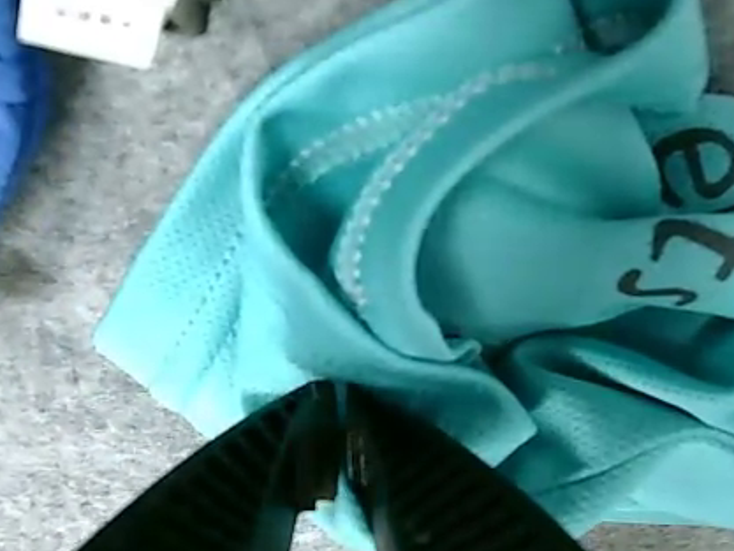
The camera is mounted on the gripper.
**Point <622, 168> or point <240, 379>: which one is farther away from the camera?**
Point <240, 379>

**Give me the range from the camera to point <284, 57>. Round it.**
Roughly 12 cm

**Q: distance between point <240, 379> and point <372, 88>? Round it.**
Roughly 6 cm

**I'd like to know which is nearer the camera: point <680, 326> or point <372, 88>.**
Point <372, 88>

